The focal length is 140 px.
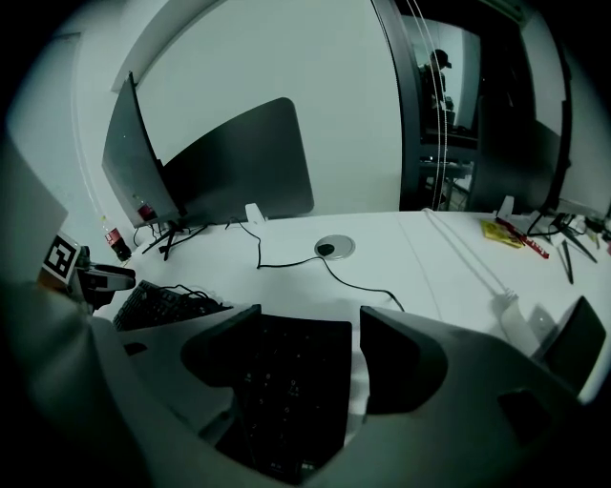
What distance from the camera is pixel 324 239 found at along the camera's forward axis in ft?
0.841

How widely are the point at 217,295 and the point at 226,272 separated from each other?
5.2 centimetres

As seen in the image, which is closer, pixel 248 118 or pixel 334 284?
pixel 334 284

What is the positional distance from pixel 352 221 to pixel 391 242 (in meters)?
0.097

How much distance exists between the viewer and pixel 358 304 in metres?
0.146

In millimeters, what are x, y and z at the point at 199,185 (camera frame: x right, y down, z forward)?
(-308, -156, 344)

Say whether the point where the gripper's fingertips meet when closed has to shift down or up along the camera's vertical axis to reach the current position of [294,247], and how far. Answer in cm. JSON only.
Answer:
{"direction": "up", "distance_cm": 3.9}

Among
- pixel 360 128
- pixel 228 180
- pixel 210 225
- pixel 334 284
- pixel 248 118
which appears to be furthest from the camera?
pixel 210 225

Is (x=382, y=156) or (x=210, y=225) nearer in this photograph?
(x=382, y=156)

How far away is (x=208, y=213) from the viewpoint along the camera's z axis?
0.410 m

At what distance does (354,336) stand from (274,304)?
99 millimetres

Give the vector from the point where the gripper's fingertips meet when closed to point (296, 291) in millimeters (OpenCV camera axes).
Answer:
(-6, 13, 72)

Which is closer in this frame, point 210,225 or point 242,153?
point 242,153

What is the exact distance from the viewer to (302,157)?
0.251 m

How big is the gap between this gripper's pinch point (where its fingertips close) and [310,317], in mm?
51

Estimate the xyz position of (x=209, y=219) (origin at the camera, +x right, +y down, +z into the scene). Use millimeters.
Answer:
(-323, -67, 427)

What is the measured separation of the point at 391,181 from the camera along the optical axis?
0.414 metres

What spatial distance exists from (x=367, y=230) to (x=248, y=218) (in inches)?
11.27

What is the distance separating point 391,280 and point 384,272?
1.6cm

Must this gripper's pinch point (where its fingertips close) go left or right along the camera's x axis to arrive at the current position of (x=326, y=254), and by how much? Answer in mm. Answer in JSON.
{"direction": "right", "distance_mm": 39}

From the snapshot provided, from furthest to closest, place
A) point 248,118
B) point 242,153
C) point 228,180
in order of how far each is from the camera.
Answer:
point 228,180 > point 242,153 > point 248,118

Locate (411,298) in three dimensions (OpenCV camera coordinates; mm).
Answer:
(117, 66, 134)

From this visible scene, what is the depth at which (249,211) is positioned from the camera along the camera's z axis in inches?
13.74

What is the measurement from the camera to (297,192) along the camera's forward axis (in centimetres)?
29.5

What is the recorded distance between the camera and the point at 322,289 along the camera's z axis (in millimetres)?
173

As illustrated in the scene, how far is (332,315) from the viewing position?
14.2cm

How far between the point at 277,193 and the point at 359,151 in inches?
11.51
